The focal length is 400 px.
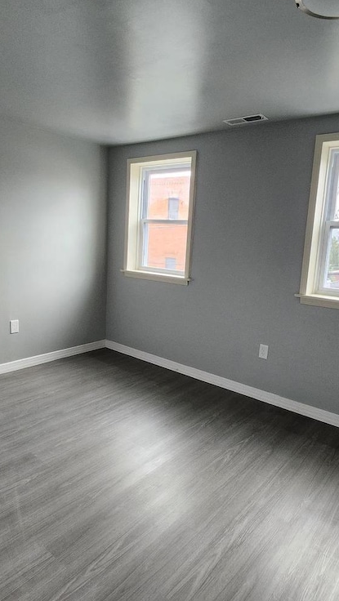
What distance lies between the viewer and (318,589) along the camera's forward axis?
5.51 ft

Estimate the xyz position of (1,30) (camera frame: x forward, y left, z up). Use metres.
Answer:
(2.00, 0.81, 1.30)

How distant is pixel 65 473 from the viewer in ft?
7.93

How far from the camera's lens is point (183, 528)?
200 centimetres

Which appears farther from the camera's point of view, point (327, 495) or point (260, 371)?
point (260, 371)

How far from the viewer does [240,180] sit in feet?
11.8

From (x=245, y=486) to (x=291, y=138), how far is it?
2635mm

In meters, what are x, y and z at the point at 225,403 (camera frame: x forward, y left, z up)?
(3.51, -0.50, -0.91)

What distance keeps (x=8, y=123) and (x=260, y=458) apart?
3526 millimetres

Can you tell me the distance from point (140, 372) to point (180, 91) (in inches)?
103

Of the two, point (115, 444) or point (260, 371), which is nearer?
point (115, 444)

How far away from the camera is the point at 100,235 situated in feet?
15.6

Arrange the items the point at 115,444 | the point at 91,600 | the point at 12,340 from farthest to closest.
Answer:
the point at 12,340 > the point at 115,444 > the point at 91,600

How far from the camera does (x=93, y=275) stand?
476 centimetres

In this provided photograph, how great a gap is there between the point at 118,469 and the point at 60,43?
240cm

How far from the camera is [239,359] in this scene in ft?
12.3

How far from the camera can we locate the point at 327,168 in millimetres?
3175

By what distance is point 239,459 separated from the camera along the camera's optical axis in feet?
8.69

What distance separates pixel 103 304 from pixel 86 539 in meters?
3.27

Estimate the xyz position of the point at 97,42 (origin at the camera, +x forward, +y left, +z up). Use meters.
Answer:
(2.08, 0.36, 1.30)

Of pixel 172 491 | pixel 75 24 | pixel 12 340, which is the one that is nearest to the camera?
pixel 75 24

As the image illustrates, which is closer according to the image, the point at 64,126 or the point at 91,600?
the point at 91,600

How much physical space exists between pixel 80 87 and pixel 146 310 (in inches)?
92.8
